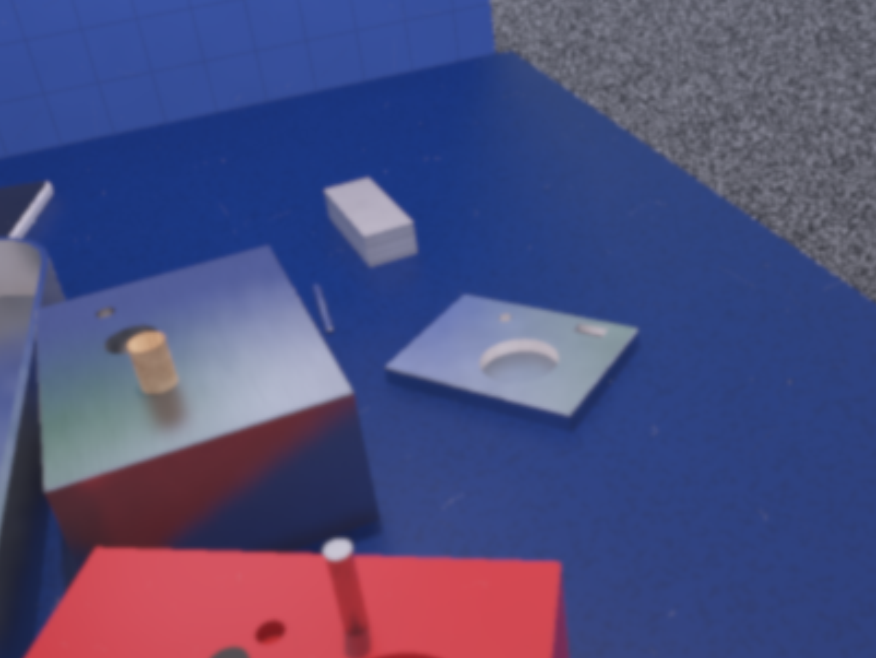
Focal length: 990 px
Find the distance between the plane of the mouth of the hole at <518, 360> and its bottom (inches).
0.2
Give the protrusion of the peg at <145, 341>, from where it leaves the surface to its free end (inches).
0.7
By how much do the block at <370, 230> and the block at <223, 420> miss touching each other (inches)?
3.3
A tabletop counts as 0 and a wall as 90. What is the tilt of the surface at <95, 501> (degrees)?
90
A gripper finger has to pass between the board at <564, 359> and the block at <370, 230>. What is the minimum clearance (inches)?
2.8
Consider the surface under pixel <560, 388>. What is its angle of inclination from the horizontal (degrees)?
0
